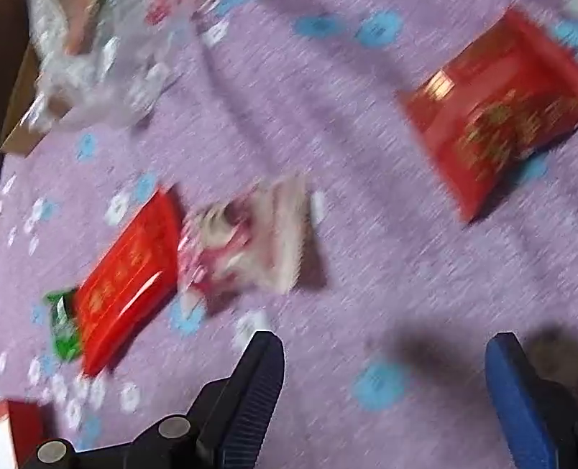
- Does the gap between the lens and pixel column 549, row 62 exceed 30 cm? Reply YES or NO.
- NO
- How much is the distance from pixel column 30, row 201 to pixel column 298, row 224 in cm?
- That's roughly 36.0 cm.
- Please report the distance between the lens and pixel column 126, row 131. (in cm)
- Approximately 29.8 cm.
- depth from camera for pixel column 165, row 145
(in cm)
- Close to 26.1 cm.
